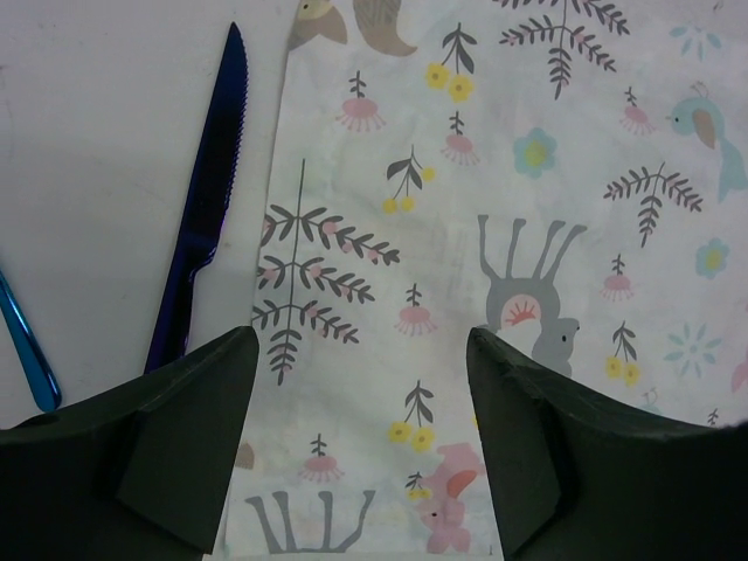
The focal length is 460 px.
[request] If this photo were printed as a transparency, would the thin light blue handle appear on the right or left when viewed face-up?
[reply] left
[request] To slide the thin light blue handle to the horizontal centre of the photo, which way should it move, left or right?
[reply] right
